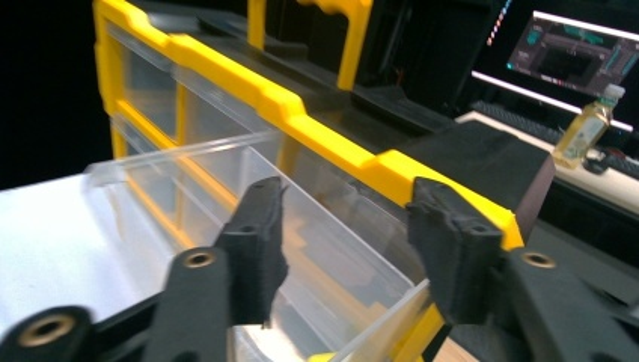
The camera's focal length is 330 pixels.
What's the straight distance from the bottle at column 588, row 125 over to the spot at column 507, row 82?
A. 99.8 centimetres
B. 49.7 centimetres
B.
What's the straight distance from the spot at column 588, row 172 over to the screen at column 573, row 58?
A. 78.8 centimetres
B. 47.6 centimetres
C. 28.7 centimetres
B.
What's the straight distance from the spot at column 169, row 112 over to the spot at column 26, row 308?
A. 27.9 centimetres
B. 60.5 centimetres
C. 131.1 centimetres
A.
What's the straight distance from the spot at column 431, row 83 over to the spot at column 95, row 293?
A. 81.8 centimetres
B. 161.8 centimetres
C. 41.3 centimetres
B.
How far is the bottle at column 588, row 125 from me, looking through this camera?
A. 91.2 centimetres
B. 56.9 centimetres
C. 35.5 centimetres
A.
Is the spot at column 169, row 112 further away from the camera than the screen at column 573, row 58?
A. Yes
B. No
B.
